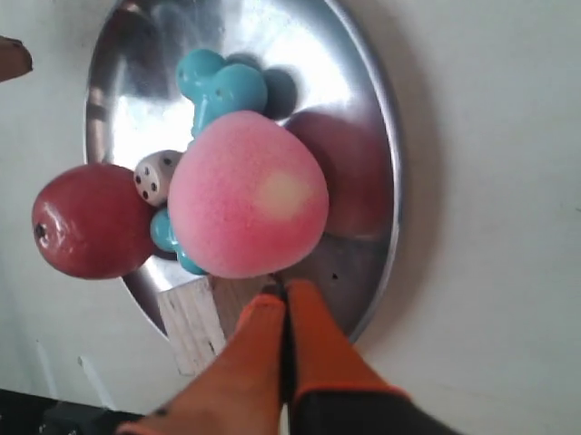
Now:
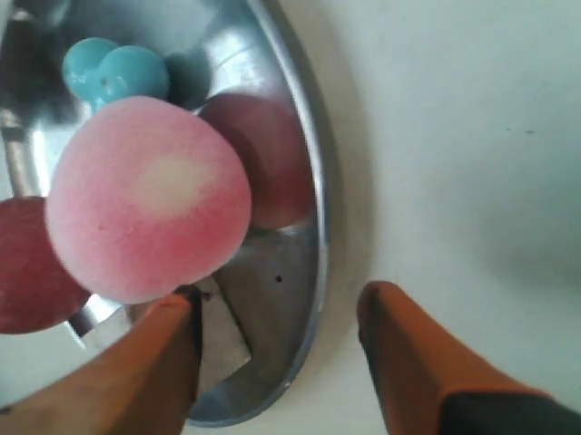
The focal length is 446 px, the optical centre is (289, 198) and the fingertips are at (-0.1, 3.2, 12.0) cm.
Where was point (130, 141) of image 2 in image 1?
[254, 156]
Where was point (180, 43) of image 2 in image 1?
[278, 63]
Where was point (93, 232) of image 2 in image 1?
[218, 222]
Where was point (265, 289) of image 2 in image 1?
[322, 282]
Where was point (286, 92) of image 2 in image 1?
[372, 121]
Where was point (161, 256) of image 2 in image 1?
[264, 247]
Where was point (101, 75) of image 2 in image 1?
[216, 86]
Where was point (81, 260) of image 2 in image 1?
[201, 241]
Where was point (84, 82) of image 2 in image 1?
[197, 86]
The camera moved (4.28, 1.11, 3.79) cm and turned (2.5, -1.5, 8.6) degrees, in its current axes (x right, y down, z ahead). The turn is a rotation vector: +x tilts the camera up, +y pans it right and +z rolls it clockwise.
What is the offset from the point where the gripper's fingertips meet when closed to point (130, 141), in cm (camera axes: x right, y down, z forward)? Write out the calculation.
In image 1: (254, 156)
Lens distortion: small
With the camera's turn undone = (254, 156) rotated by (-2.5, 1.5, -8.6) degrees = (261, 180)
Shift in x = 261 - 130 = 131 px
Pixels from centre = 261 - 289 = -28 px
Depth = (focal length * move right - pixels from centre * move ahead) / shift = (446 * 4.28 - (-28) * 3.79) / 131 = (1908.88 - (-106.12)) / 131 = 2015 / 131 = 15.4 cm
Right of the camera = (x - centre x) * depth / focal length = (130 - 289) * 15.4 / 446 = -5.5 cm
Down from the camera = (y - centre y) * depth / focal length = (141 - 198) * 15.4 / 446 = -2.0 cm
From the fingertips = (right, down, depth) - fingertips = (-5.5, -2.0, 15.4) - (-0.1, 3.2, 12.0) = (-5.4, -5.2, 3.4) cm
Is that point where the fingertips would close? no
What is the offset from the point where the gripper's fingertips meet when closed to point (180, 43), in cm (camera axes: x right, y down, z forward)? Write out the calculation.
In image 1: (278, 63)
Lens distortion: small
With the camera's turn undone = (278, 63) rotated by (-2.5, 1.5, -8.6) degrees = (271, 86)
Shift in x = 271 - 180 = 91 px
Pixels from centre = 271 - 289 = -18 px
Depth = (focal length * move right - pixels from centre * move ahead) / shift = (446 * 4.28 - (-18) * 3.79) / 91 = (1908.88 - (-68.22)) / 91 = 1977.1 / 91 = 21.7 cm
Right of the camera = (x - centre x) * depth / focal length = (180 - 289) * 21.7 / 446 = -5.3 cm
Down from the camera = (y - centre y) * depth / focal length = (43 - 198) * 21.7 / 446 = -7.5 cm
From the fingertips = (right, down, depth) - fingertips = (-5.3, -7.5, 21.7) - (-0.1, 3.2, 12.0) = (-5.2, -10.7, 9.7) cm
Is that point where the fingertips would close? no
